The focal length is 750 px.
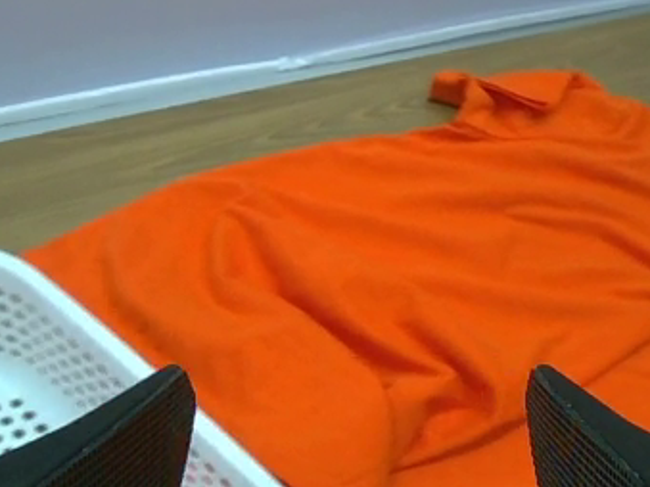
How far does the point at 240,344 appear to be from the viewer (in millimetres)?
480

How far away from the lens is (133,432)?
117mm

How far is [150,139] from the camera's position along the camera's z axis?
629 millimetres

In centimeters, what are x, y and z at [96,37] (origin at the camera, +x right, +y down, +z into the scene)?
(-18.3, -16.5, 63.1)

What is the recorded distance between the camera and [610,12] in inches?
33.26

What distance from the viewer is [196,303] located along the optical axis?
0.513m

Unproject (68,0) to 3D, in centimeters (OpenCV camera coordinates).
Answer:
(-19.5, -18.4, 60.1)

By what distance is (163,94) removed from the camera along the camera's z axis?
66.9 centimetres

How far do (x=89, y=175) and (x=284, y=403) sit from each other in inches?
10.14

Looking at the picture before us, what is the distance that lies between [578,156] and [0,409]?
484 mm

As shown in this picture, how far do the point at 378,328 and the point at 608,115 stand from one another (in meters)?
0.347

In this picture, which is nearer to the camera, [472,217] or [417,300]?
[417,300]

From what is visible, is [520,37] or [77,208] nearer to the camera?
[77,208]

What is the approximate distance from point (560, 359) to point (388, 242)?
154 mm

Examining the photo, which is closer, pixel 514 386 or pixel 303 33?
pixel 514 386

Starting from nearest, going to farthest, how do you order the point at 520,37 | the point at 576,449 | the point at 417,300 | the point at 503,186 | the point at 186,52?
the point at 576,449
the point at 417,300
the point at 503,186
the point at 186,52
the point at 520,37

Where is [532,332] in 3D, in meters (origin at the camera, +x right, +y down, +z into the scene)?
(0.148, 0.063, 0.522)

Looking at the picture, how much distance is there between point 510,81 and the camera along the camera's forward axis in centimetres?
68.7

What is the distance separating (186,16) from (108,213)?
0.194m

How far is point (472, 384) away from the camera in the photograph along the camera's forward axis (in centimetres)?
47.4

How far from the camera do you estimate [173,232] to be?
0.555 metres

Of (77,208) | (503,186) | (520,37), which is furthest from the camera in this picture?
(520,37)

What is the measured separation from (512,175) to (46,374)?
1.281ft
